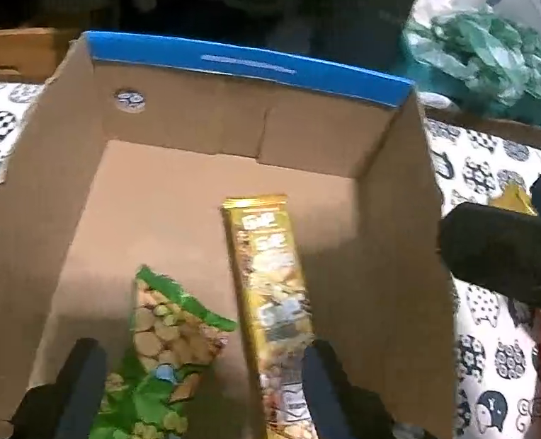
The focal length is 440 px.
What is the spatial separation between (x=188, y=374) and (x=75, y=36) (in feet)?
2.167

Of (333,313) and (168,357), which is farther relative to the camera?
(333,313)

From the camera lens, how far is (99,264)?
288 mm

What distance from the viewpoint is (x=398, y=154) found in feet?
0.938

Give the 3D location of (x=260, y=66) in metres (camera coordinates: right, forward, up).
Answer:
(-0.004, 0.270, 0.099)

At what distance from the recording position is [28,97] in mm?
350

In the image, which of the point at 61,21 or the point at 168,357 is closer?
the point at 168,357

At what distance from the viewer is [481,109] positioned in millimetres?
528

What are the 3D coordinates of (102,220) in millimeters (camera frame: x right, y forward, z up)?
(-124, 306, 0)

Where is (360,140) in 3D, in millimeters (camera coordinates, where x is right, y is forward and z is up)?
(68, 320, 59)

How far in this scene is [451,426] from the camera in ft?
0.527

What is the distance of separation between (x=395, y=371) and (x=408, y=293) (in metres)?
0.046

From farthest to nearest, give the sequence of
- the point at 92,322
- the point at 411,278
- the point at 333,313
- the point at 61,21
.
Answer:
the point at 61,21 → the point at 333,313 → the point at 92,322 → the point at 411,278

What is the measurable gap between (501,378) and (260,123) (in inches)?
10.80

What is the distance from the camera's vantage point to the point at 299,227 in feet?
1.085

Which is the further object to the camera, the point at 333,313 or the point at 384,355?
the point at 333,313

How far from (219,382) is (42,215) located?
0.152 metres

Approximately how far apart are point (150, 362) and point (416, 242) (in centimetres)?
16.2

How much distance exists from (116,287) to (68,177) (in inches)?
3.28

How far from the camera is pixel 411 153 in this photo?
0.870 ft

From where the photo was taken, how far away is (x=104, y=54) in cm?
26.8

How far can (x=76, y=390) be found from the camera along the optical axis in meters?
0.086

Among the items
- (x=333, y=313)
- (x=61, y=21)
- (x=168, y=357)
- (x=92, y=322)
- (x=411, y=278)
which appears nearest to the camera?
(x=168, y=357)
